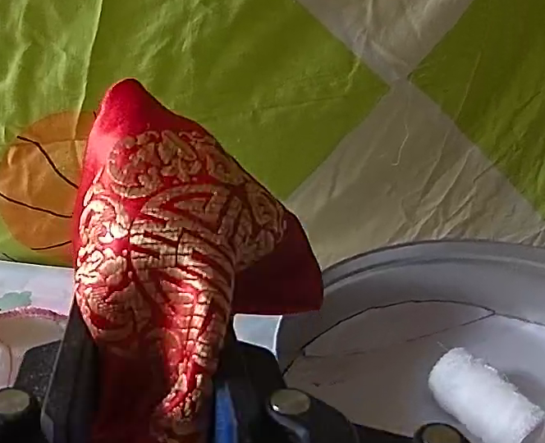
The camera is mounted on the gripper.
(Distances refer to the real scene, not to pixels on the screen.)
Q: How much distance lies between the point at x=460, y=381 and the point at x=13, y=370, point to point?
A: roughly 25.2 centimetres
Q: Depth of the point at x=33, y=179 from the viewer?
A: Its depth is about 37.1 centimetres.
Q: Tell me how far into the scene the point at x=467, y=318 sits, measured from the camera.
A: Depth: 37.0 centimetres.
